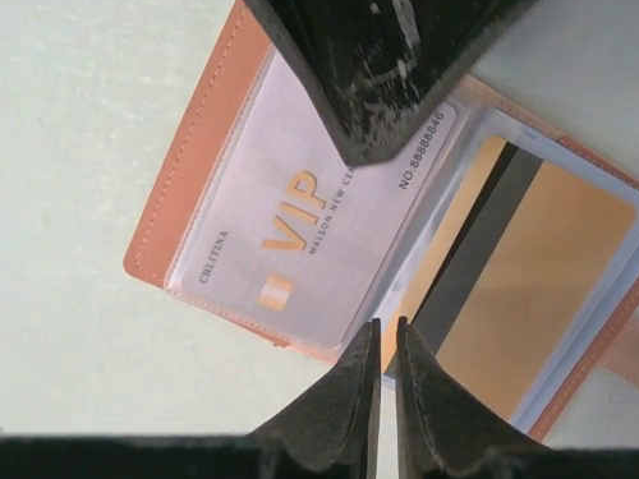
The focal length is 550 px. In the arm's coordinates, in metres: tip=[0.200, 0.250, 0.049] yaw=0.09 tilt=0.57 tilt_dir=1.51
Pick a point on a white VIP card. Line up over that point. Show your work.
White VIP card: at (299, 216)
Where the gripper would land: (379, 291)
Offset right in the image: about -0.025 m
Offset up in the image: about 0.025 m
Image right, in the arm's axes = (cos(yaw), sin(yaw)) = (cos(0.09), sin(0.09)) = (0.996, 0.090)
Image up, in the arm's axes = (-sin(yaw), cos(yaw)) = (-0.090, 0.996)
Move = offset right * image right + offset up * image up = -0.025 * (0.996, 0.090) + 0.025 * (-0.090, 0.996) = (-0.027, 0.023) m
Goal = tip + move = (0.200, 0.250) + (-0.027, 0.023) = (0.173, 0.273) m
Length of the move = sqrt((-0.027)^2 + 0.023^2) = 0.035 m
Lined up already (within 0.02 m)? 0.035 >= 0.02, so no
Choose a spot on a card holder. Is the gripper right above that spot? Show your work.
Card holder: at (626, 350)
Where the gripper would land: (379, 291)
Offset right in the image: about 0.089 m
Offset up in the image: about -0.026 m
Image right, in the arm's axes = (cos(yaw), sin(yaw)) = (cos(0.09), sin(0.09)) = (0.996, 0.090)
Image up, in the arm's axes = (-sin(yaw), cos(yaw)) = (-0.090, 0.996)
Move = offset right * image right + offset up * image up = 0.089 * (0.996, 0.090) + (-0.026) * (-0.090, 0.996) = (0.091, -0.018) m
Goal = tip + move = (0.200, 0.250) + (0.091, -0.018) = (0.291, 0.232) m
Length of the move = sqrt(0.091^2 + (-0.018)^2) = 0.093 m
Lined up (within 0.02 m)? 0.093 >= 0.02, so no
